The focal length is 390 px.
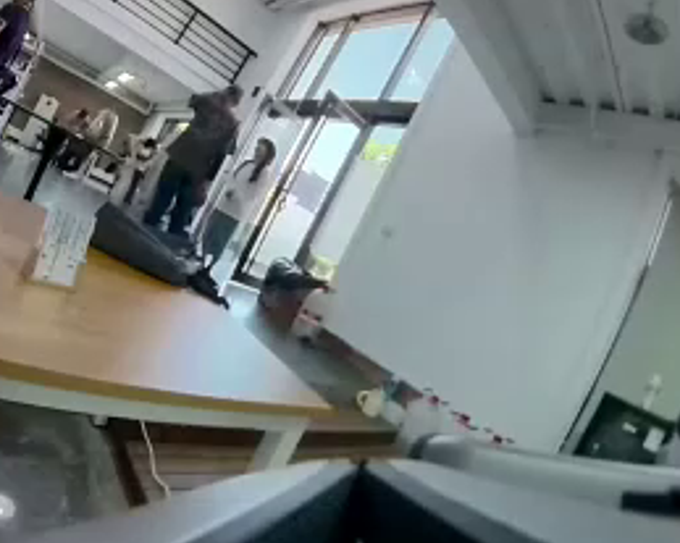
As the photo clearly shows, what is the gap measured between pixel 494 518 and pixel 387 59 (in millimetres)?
5466

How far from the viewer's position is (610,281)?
2.234 metres

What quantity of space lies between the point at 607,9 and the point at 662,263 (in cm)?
162.7

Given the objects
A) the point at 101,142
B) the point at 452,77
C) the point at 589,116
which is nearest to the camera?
the point at 101,142

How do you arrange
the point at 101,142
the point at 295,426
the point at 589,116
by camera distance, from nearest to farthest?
the point at 295,426
the point at 101,142
the point at 589,116

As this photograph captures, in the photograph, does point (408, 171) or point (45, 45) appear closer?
point (408, 171)

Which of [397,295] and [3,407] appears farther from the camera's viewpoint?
[397,295]

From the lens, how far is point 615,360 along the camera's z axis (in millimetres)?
2214

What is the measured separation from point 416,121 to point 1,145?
5387 millimetres

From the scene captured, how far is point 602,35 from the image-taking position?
179.9cm

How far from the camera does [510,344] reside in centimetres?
251.8

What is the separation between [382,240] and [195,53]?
487.8cm

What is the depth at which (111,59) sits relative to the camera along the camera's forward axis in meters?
5.396

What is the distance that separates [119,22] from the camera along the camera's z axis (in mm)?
4820

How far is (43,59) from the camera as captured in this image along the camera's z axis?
4902 mm

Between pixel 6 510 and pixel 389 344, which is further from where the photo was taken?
pixel 389 344

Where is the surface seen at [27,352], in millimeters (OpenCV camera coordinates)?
(-383, 101, 410)

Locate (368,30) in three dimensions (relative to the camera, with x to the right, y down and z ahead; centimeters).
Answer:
(41.0, -349.7, 518.0)

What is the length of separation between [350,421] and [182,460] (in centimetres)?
123.5

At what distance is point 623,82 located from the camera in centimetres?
209.3

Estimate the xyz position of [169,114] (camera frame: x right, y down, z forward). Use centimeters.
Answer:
(-297.9, -274.1, 632.7)

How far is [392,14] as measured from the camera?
16.096 ft

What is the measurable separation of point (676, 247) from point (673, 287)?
10.77 inches
